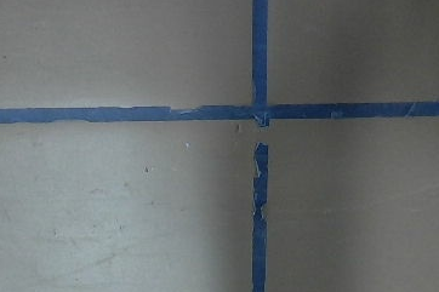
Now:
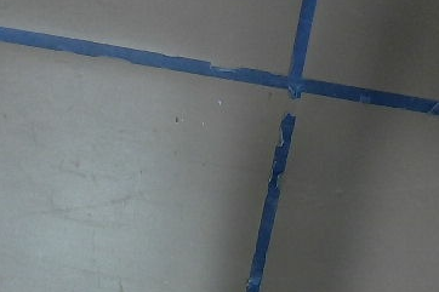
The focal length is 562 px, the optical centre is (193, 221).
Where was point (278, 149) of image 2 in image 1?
[256, 181]
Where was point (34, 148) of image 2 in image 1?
[8, 224]
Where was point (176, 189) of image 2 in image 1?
[160, 239]
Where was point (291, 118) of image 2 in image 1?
[263, 147]
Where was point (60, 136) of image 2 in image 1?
[31, 207]
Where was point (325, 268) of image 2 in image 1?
[328, 291]
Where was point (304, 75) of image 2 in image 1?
[269, 102]
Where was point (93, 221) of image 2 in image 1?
[82, 285]
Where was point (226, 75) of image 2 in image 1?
[188, 116]
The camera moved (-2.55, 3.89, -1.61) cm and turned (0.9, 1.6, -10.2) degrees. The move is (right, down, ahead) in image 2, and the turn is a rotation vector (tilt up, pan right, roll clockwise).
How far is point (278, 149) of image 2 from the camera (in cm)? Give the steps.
In image 1: (256, 181)
Lens distortion: small
Without the rotation = (256, 181) rotated by (-0.9, -1.6, 10.2) degrees = (245, 200)
Shift in y = 200 - 149 = 51 px
Pixels from centre = 200 - 221 = -21 px
Depth = (focal length * move down - pixels from centre * move ahead) / shift = (562 * 3.89 - (-21) * (-1.61)) / 51 = (2186.18 - 33.81) / 51 = 2152.37 / 51 = 42.2 cm
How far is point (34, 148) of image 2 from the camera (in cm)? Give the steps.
In image 1: (8, 224)
Lens distortion: small
Without the rotation = (8, 224) rotated by (-0.9, -1.6, 10.2) degrees = (-8, 198)
Shift in y = 198 - 148 = 50 px
Pixels from centre = 198 - 221 = -23 px
Depth = (focal length * move down - pixels from centre * move ahead) / shift = (562 * 3.89 - (-23) * (-1.61)) / 50 = (2186.18 - 37.03) / 50 = 2149.15 / 50 = 43.0 cm
